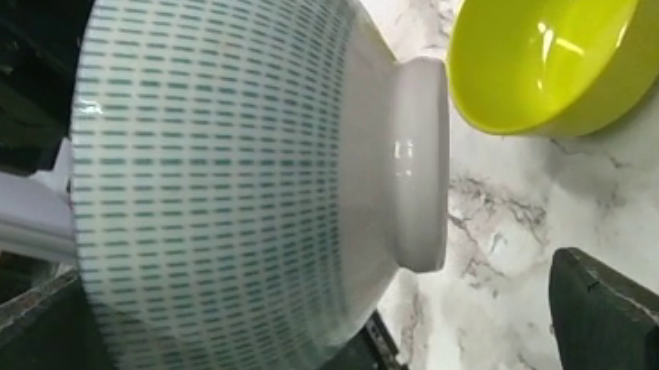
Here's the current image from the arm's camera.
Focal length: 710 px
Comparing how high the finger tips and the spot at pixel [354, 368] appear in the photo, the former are higher.
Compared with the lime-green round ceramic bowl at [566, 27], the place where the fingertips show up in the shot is lower.
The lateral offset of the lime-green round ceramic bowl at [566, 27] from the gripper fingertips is 10.5 centimetres right.
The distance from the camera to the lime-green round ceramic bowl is 35.1 centimetres.
